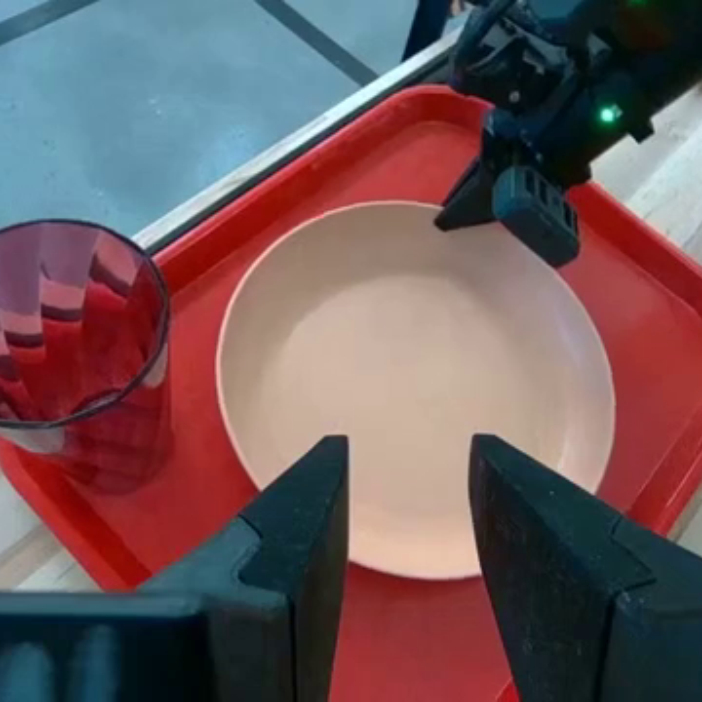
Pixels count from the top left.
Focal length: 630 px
Pulling the cup toward the side edge of the photo it's closest to: right or left?
A. right
B. left
B. left
Turned upside down, would this picture show the cup on the gripper's left?
A. yes
B. no
B. no
